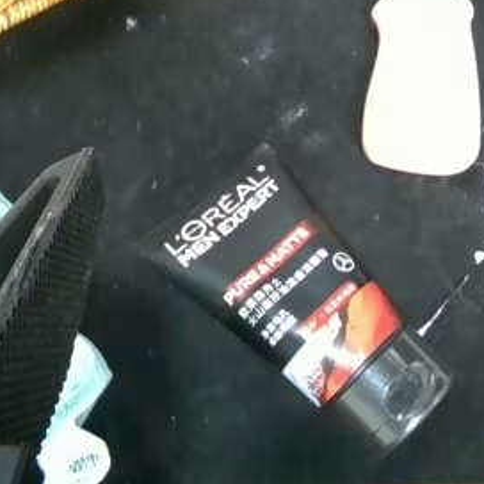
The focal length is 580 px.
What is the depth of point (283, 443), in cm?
23.4
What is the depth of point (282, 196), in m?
0.249
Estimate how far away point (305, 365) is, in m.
0.213
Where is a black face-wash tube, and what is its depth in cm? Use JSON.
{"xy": [253, 253], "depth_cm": 23.4}
